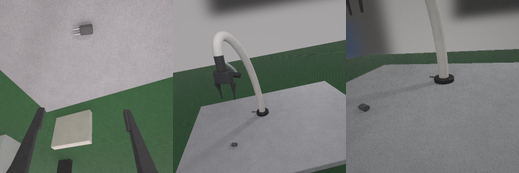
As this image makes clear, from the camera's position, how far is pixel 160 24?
35.6 centimetres

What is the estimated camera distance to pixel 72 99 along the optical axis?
1.835 feet

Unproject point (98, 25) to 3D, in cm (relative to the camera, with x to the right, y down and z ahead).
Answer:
(2.7, -14.3, 36.1)

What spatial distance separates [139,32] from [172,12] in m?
0.074

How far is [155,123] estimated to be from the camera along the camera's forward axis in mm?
1796

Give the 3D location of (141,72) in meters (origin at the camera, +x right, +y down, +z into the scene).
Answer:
(0.161, -0.042, 0.457)

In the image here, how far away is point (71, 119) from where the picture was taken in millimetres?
1660

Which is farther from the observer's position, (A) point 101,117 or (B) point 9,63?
(A) point 101,117

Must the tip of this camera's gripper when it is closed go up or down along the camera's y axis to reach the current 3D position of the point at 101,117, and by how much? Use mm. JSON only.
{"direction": "down", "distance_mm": 335}

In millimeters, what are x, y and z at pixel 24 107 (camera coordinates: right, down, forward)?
(-687, 231, 1664)

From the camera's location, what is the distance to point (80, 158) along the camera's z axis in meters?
2.687

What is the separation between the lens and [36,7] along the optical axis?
13.16 inches

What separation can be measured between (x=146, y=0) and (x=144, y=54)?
13.5cm

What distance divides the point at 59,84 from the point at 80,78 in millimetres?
79

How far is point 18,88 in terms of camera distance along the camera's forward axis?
1451 millimetres

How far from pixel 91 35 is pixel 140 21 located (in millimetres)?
117

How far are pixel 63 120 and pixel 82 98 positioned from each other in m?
1.221

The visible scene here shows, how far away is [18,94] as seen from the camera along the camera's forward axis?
4.959 feet

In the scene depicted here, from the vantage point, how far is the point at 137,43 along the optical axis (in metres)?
0.392

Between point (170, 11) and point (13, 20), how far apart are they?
0.357 metres

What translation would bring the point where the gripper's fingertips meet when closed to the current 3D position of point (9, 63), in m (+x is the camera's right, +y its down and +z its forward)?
(-0.230, -0.088, 0.314)
